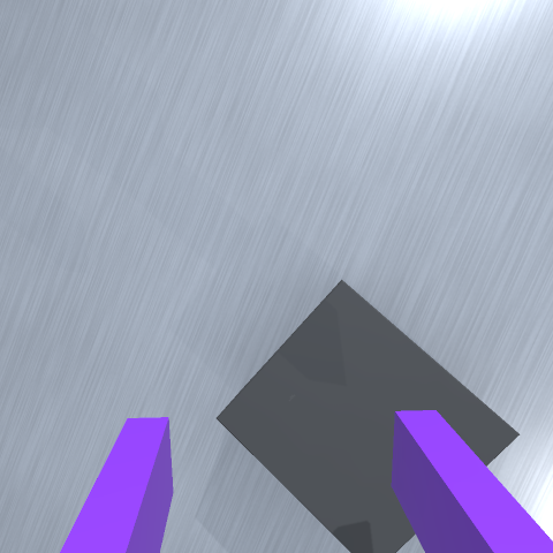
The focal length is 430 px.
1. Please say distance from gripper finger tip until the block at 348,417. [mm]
About 30 mm.
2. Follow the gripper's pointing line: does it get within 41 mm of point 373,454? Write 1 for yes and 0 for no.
1
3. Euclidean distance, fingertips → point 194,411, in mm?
About 68 mm.
